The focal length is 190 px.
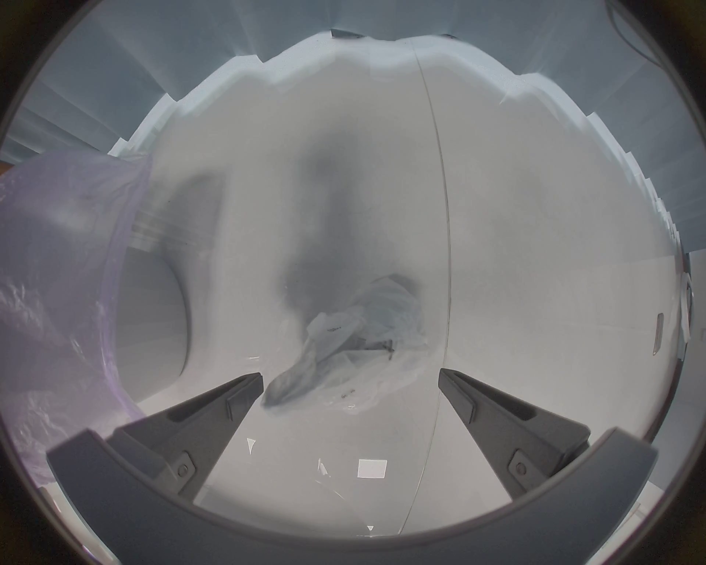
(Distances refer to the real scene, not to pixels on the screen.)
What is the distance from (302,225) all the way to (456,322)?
0.577 feet

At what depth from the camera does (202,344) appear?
6.99 inches

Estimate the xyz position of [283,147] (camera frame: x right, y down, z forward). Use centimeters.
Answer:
(-8.2, -16.1, 18.9)

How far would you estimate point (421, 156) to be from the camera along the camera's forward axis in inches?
7.00

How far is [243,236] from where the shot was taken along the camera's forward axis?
184 mm

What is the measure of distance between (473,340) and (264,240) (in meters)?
0.23

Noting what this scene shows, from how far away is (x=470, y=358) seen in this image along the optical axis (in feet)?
0.53

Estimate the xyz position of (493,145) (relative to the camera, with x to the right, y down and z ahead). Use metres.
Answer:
(0.179, -0.174, 0.172)

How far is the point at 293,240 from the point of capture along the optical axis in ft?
0.59

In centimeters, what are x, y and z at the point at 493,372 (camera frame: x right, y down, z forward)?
(14.7, 9.3, 15.9)

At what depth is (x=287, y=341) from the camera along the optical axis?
0.17 metres

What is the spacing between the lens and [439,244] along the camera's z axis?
171 millimetres

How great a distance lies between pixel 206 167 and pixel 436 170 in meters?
0.29

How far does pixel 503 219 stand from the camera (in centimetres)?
16.7

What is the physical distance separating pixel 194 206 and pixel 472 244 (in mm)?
328

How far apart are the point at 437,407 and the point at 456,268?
0.14 m

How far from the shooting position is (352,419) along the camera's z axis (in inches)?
6.44

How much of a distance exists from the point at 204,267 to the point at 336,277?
0.15 meters
